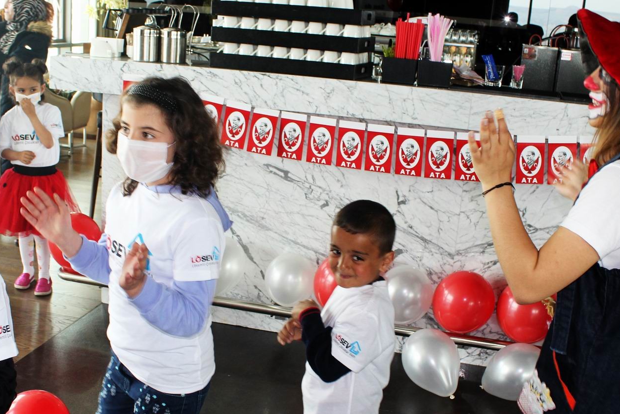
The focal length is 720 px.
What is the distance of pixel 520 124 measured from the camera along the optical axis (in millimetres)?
3283

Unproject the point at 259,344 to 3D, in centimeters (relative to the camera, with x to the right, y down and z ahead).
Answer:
(-26, 70, 366)

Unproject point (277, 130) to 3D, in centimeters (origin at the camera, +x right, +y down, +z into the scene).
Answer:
(-16, -36, 346)

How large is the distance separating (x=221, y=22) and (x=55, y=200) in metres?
1.92

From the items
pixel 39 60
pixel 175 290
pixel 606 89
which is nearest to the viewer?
pixel 606 89

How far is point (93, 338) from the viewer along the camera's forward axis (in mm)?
3593

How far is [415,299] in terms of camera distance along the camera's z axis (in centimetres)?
323

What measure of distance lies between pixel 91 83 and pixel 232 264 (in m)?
1.18

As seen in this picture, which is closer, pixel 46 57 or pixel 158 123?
pixel 158 123

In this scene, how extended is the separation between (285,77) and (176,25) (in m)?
3.59

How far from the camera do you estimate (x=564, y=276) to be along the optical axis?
4.09 feet

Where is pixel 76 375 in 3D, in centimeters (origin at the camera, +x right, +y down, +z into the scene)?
(-105, 76, 321)

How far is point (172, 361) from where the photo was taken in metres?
1.72

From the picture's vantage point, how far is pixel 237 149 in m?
3.63

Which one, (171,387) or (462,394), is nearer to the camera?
(171,387)

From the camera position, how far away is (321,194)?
3590 millimetres

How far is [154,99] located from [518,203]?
87.4 inches

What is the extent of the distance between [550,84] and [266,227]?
1.53m

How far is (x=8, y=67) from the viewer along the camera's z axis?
4.00m

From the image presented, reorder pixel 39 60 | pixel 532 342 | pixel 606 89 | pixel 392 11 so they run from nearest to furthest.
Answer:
1. pixel 606 89
2. pixel 532 342
3. pixel 39 60
4. pixel 392 11

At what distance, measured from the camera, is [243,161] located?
3.65 m

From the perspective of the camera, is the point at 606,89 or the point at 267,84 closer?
the point at 606,89

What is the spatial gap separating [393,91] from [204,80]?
916 millimetres
